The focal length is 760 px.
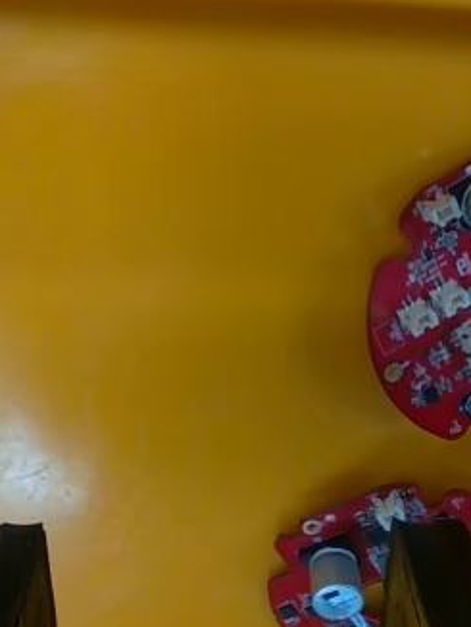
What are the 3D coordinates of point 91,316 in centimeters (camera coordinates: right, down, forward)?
(-4.1, 0.0, 21.9)

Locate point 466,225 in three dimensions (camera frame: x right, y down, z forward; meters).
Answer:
(0.064, -0.025, 0.210)

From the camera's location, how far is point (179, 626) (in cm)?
27.8

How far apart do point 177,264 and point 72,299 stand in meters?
0.032

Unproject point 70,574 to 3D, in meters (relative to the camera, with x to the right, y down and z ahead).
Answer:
(-0.054, 0.084, 0.262)

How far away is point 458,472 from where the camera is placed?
262mm

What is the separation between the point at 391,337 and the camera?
21.9cm

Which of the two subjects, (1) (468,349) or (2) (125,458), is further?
(2) (125,458)

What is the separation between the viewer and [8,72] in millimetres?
185

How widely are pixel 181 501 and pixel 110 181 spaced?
0.109 meters

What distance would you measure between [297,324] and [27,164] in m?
0.090

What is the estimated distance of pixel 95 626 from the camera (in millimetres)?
273

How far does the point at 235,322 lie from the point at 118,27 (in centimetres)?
9.0

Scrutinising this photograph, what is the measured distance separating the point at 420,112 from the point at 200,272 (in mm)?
76

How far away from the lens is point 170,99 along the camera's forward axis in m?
0.193

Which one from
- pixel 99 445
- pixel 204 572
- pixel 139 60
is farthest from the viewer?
pixel 204 572

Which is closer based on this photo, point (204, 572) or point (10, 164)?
point (10, 164)

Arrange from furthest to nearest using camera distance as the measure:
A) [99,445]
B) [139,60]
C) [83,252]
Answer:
1. [99,445]
2. [83,252]
3. [139,60]

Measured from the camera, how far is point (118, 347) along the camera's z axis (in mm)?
224

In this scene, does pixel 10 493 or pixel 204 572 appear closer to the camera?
pixel 10 493

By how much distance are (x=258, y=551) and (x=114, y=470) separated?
0.058 meters

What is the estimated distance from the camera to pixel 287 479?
0.835ft

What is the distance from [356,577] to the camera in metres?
0.258
